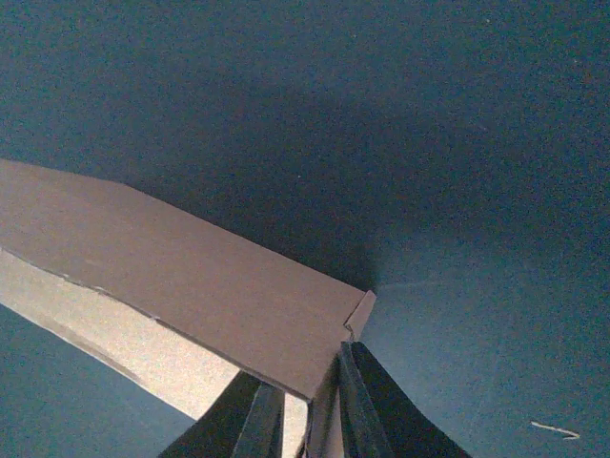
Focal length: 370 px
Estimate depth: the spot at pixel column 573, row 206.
approximately 18.2 cm
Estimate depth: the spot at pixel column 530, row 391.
approximately 18.6 cm
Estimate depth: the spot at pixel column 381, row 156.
approximately 20.4 cm
